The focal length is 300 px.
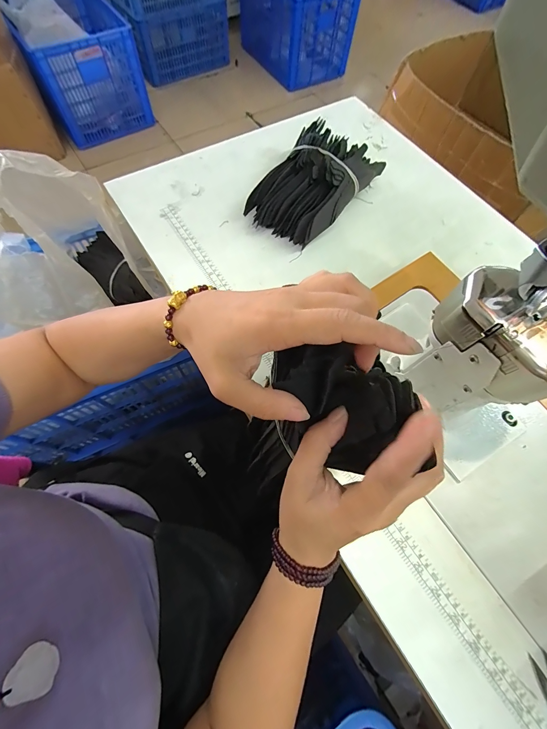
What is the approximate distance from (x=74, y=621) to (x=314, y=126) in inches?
23.80

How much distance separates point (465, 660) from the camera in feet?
0.917

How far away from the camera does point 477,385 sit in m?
0.249

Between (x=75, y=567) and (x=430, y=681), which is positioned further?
(x=430, y=681)

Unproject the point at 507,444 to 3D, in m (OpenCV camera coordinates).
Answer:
(0.259, 0.088, 0.337)

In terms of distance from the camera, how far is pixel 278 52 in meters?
1.908

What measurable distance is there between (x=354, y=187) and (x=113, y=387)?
50.9cm

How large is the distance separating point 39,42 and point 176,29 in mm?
790

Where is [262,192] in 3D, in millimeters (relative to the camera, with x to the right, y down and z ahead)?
(-16, -246, 437)

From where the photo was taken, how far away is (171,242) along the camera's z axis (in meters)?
0.457

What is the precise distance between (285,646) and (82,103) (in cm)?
216.4

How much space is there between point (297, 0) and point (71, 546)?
8.207 feet

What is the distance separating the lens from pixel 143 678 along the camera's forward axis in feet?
0.692

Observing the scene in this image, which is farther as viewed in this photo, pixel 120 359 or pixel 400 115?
pixel 400 115

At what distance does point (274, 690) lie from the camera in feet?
0.744

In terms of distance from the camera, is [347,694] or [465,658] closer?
[465,658]

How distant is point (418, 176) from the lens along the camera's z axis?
21.18 inches

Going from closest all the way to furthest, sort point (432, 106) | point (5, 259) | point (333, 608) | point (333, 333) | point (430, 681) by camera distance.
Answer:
point (333, 333) → point (430, 681) → point (333, 608) → point (5, 259) → point (432, 106)

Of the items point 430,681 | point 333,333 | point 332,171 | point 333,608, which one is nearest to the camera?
point 333,333

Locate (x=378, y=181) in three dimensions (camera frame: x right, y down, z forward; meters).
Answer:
(0.180, -0.316, 0.525)

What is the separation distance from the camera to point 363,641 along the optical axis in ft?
1.658

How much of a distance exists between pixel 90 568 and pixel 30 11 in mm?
2230

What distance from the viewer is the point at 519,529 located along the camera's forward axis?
313mm
